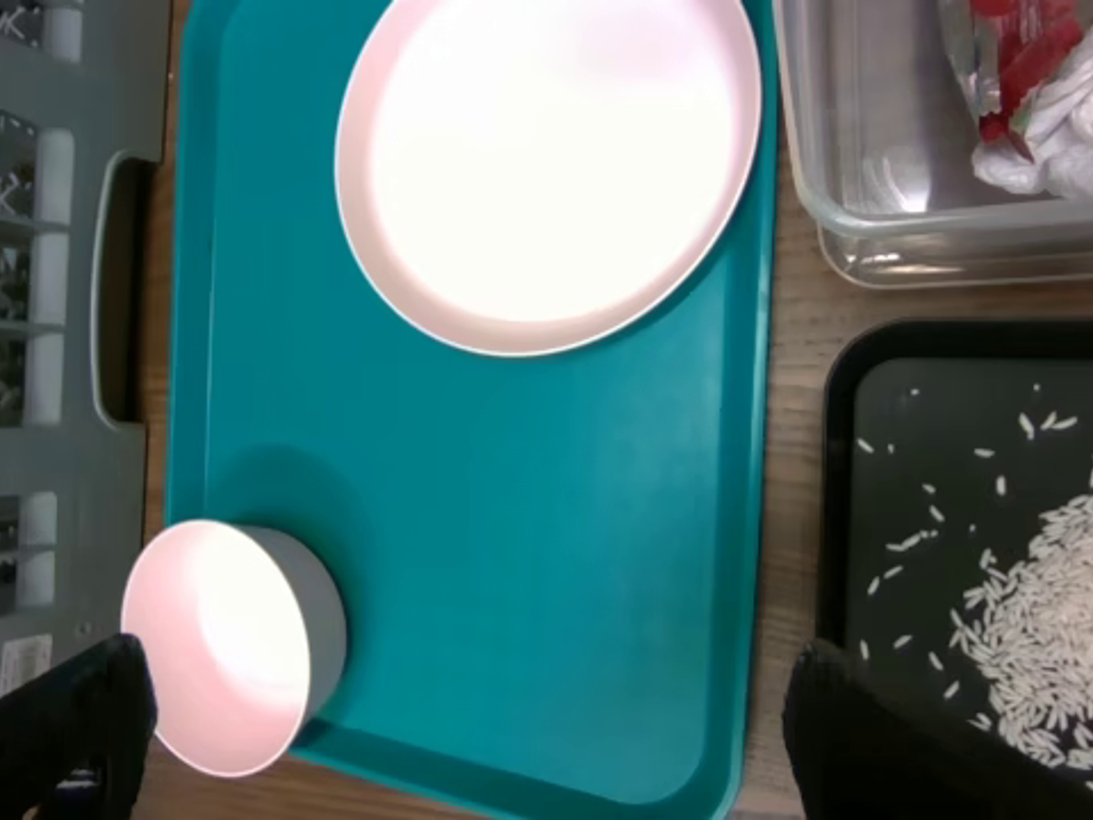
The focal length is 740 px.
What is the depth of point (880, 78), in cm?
26.7
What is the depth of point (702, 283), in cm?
29.4
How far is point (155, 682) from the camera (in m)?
0.363
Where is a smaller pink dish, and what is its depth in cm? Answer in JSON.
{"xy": [231, 602], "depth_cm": 38.8}
